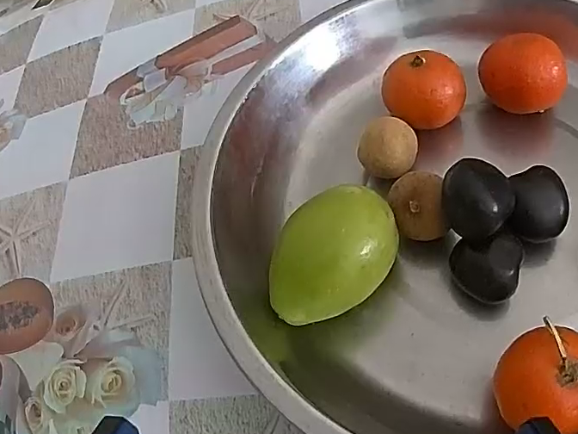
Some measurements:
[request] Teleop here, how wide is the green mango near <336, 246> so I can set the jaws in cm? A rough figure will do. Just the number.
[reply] 5
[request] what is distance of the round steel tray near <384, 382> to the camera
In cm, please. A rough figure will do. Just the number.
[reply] 18
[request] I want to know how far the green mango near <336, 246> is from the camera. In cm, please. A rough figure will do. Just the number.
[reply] 18
